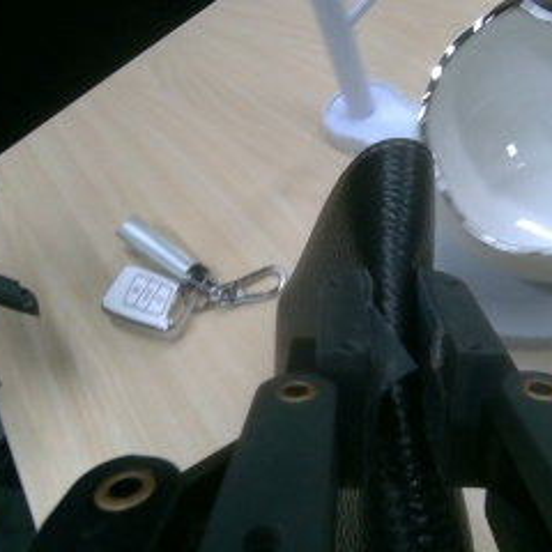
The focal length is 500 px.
- Would it be wrong to deny that the silver carabiner is to the right of the fob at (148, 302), from the camera's perspective?
= yes
- Would the fob appear on the right or left if this photo were shown mirrored?
= right
